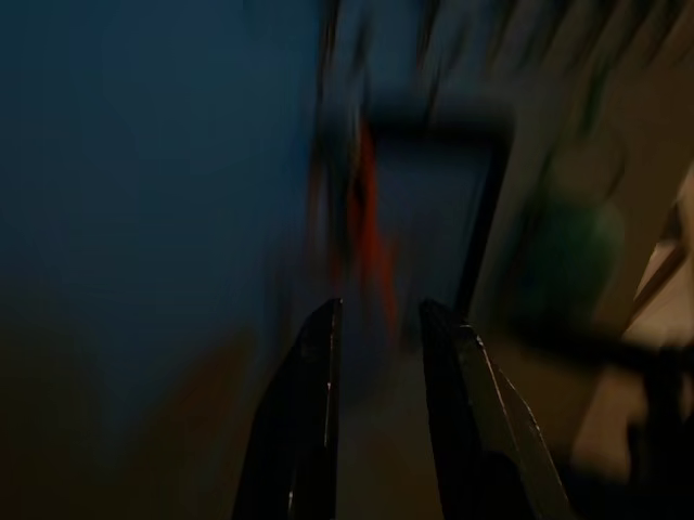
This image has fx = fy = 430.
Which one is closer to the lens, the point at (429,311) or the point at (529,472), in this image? The point at (529,472) is nearer the lens.
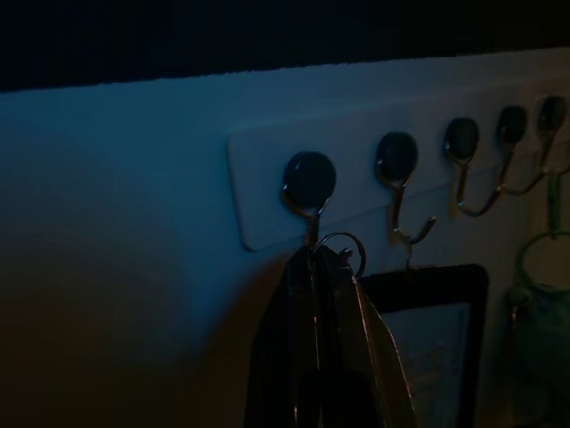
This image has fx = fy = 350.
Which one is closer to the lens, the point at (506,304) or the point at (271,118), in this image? The point at (271,118) is nearer the lens.
